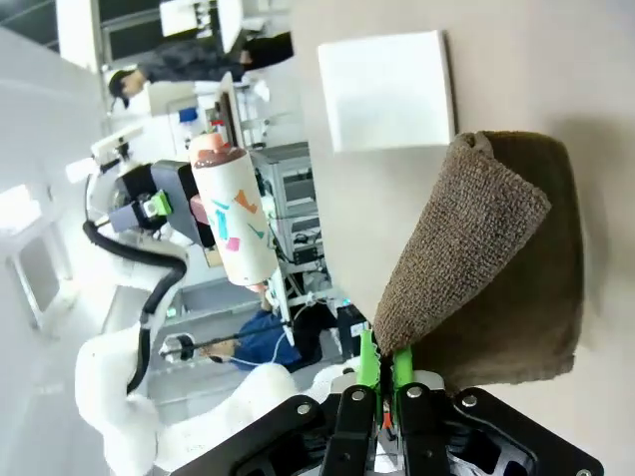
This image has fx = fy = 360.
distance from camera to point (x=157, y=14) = 4.46 m
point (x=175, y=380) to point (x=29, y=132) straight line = 3.03 m
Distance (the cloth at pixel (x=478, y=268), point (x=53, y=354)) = 2.91 m
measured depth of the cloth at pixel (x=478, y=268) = 0.11 m
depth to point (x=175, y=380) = 3.74 m
